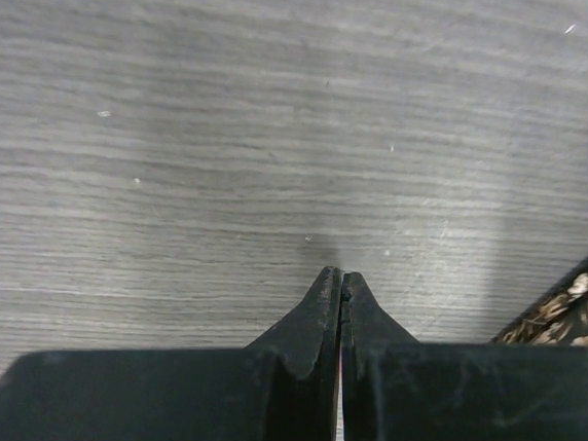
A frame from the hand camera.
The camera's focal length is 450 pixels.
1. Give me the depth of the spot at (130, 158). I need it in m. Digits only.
0.146
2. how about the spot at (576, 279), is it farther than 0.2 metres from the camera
No
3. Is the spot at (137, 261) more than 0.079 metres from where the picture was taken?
Yes
